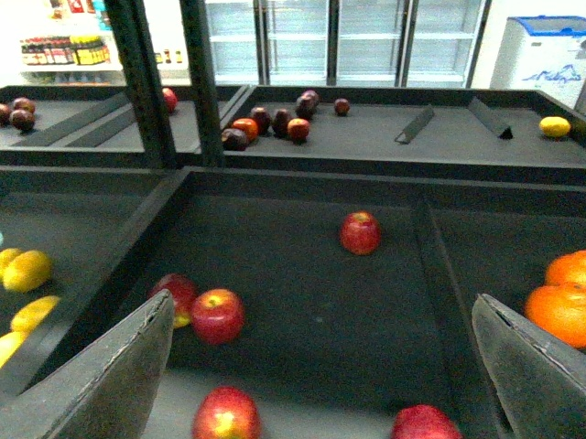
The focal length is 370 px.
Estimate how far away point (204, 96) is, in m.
0.879
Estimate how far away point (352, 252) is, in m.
0.761
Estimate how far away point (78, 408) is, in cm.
6.2
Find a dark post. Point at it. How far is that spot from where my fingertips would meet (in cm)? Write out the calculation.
Where the fingertips would meet: pixel (321, 305), depth ~ 10.0 cm
Dark post: pixel (147, 82), depth ~ 84.3 cm
Ahead = object depth - fingertip depth = 84.3 - 10.0 = 74.3 cm
Right of the fingertips ~ -34.6 cm
Down from the fingertips ~ -35.2 cm
Straight-line distance = sqrt(ahead**2 + right**2 + down**2) = sqrt(74.3**2 + (-34.6)**2 + (-35.2)**2) = 89.2 cm
